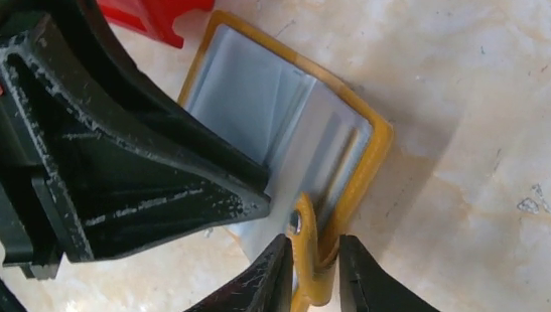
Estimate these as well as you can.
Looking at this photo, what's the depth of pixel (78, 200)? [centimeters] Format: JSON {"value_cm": 17.5}
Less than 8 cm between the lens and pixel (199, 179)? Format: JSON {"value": false}
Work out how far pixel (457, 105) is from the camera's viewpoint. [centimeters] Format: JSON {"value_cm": 17.7}
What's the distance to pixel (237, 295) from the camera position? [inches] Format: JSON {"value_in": 3.6}
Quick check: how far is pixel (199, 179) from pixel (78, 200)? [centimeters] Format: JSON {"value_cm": 4.7}
